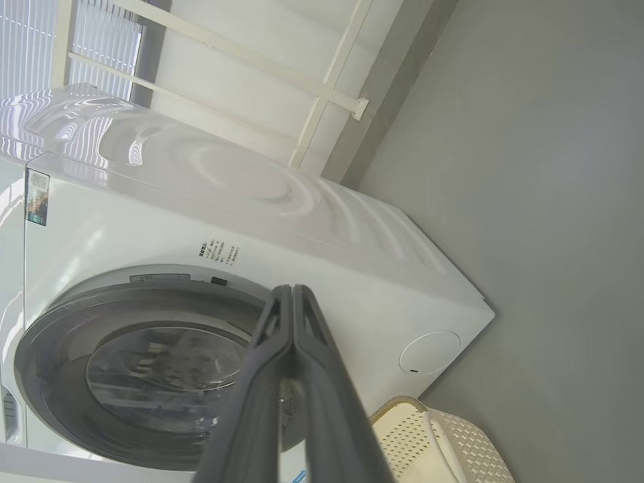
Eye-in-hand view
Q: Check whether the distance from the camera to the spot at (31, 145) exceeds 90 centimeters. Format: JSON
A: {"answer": false}
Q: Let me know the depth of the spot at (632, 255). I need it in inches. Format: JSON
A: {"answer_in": 17.7}
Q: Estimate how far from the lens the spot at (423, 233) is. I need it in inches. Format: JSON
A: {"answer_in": 33.6}
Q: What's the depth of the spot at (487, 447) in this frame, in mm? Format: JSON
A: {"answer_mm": 489}
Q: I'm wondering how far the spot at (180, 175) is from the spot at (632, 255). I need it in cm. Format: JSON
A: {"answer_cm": 61.5}
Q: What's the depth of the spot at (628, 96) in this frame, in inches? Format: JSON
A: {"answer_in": 20.7}
